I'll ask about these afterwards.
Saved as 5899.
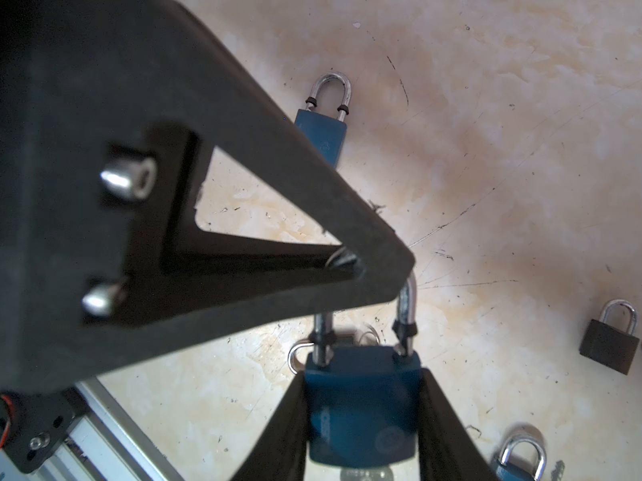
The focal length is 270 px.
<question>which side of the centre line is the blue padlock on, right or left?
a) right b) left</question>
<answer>a</answer>
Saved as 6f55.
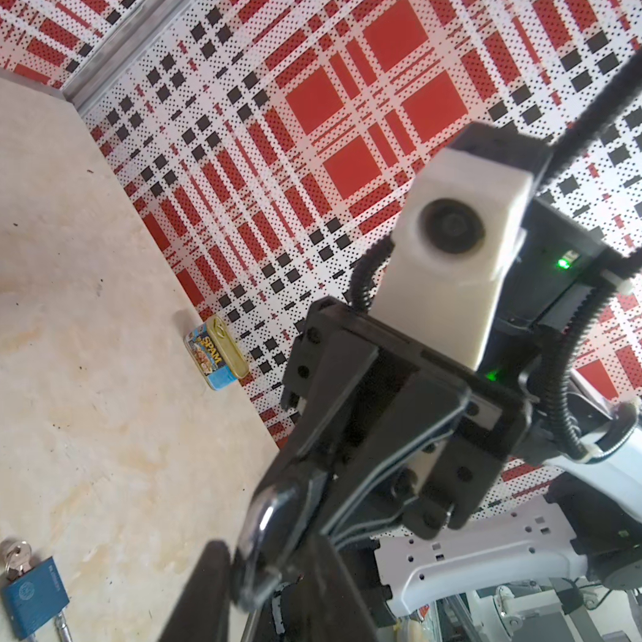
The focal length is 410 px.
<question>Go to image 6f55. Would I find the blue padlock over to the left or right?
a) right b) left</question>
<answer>b</answer>
